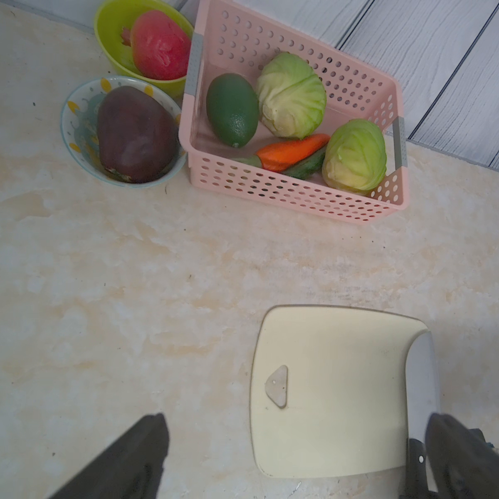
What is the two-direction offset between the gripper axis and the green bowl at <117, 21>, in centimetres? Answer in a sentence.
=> The sideways and vertical offset from the gripper's axis to the green bowl at <117, 21> is 20 centimetres to the left and 17 centimetres up.
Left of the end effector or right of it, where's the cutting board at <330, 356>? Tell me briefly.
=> Right, as far as I can tell.
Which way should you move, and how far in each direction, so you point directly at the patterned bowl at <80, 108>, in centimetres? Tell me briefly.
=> Just 21 centimetres to the left and 9 centimetres up.
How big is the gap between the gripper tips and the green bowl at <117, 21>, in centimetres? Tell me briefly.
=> My estimate: 45 centimetres.
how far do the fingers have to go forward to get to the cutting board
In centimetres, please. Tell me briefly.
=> 21 centimetres along the approach axis.
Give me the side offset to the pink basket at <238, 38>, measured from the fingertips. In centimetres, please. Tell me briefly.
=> Just about 6 centimetres to the left.
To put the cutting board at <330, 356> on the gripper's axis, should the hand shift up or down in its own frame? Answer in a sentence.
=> In the gripper's frame, pointing straight at the cutting board at <330, 356> requires the gripper to move down.
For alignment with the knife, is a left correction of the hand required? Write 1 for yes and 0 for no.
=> 0
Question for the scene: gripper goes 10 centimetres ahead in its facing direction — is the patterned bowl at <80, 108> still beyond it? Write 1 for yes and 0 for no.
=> 1
